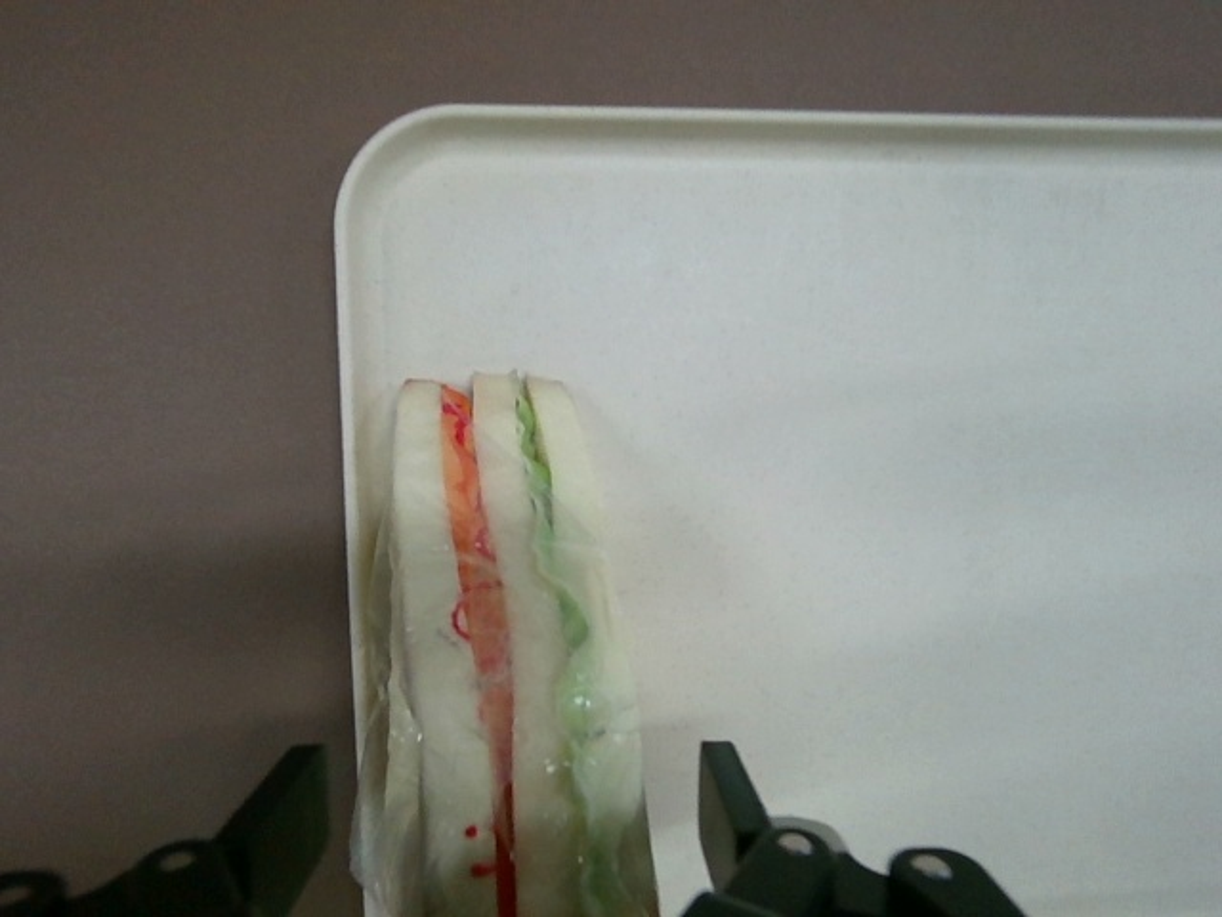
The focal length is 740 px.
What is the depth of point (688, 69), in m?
0.231
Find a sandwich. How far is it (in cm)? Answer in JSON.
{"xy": [506, 669], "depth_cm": 15.2}
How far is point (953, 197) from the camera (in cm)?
24.0
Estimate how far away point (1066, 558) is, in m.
0.244
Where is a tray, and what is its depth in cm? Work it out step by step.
Location: (860, 480)
Edge pixels: (778, 113), (778, 810)
Apparent size = 810 − 113 = 697 px
Real size ≈ 21.9 cm
Depth = focal length × real size / apparent size = 740 × 21.9 / 697 = 23.3 cm
